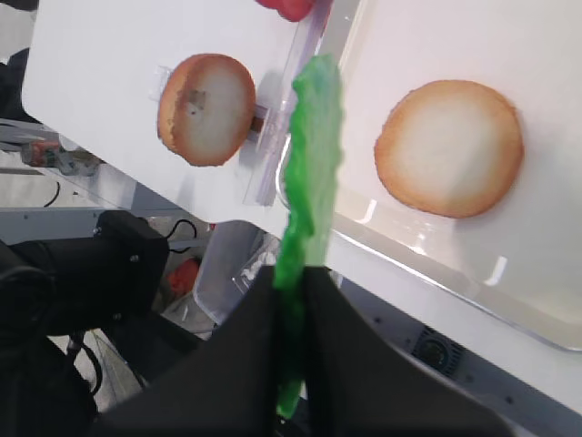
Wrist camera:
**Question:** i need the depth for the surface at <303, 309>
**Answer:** 10.9 cm

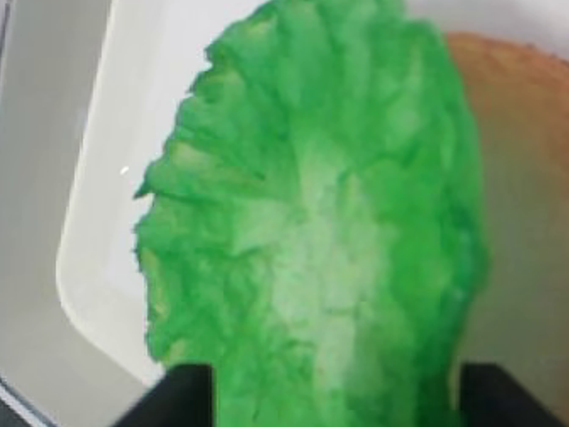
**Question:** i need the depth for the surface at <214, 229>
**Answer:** 13.1 cm

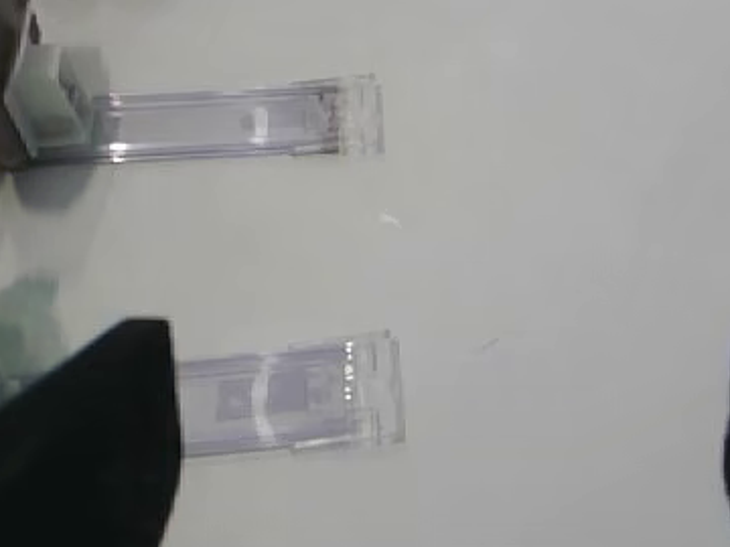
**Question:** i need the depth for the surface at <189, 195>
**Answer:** 39.9 cm

